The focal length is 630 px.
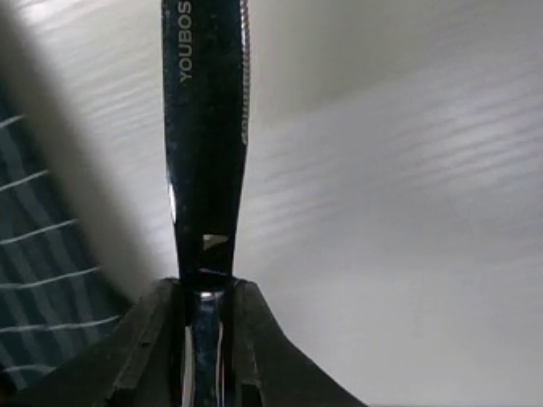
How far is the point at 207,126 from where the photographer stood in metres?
0.112

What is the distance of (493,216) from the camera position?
0.640 ft

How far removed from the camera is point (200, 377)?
5.18 inches

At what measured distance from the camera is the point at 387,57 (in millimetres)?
172

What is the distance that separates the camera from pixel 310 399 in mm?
80

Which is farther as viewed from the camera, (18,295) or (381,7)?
(18,295)

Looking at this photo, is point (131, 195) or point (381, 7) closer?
point (381, 7)

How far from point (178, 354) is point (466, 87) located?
0.107m

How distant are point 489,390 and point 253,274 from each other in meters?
0.096

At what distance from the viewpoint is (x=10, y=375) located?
219 mm

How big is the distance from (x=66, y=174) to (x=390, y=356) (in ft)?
0.411

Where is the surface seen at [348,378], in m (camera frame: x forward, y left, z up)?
(0.227, -0.027, -0.063)

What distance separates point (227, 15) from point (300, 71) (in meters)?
0.072

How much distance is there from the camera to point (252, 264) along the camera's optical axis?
205 mm

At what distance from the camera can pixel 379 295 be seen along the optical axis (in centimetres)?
21.0

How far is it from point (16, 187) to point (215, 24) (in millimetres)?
100

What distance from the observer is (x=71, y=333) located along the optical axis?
0.649 feet

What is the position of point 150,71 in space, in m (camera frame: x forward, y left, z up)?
(0.175, 0.034, 0.037)

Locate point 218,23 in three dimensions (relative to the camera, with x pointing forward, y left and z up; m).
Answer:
(0.105, 0.009, 0.030)

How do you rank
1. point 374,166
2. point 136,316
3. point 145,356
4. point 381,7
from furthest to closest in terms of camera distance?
1. point 374,166
2. point 381,7
3. point 136,316
4. point 145,356

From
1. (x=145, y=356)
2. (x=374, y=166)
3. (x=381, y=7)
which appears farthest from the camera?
(x=374, y=166)

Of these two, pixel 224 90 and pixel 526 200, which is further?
pixel 526 200

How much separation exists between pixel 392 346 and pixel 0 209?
13.6cm
